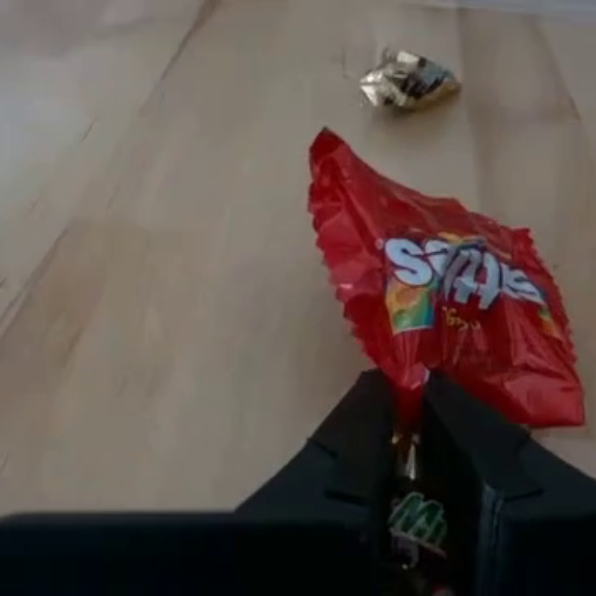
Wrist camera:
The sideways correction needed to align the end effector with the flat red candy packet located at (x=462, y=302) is 1.3 centimeters to the right.
